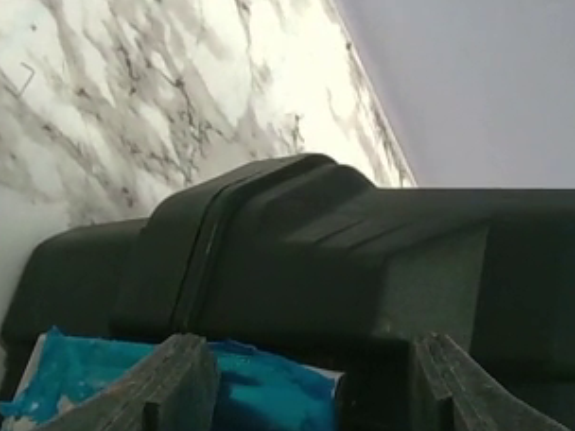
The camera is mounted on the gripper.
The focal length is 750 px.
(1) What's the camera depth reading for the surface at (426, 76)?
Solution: 478 millimeters.
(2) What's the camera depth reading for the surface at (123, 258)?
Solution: 220 millimeters.
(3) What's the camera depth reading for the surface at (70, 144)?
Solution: 282 millimeters.
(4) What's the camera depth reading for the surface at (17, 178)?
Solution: 262 millimeters.
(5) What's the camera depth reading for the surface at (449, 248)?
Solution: 160 millimeters.
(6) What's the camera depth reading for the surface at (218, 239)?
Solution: 176 millimeters.
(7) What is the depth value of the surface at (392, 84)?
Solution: 492 millimeters.
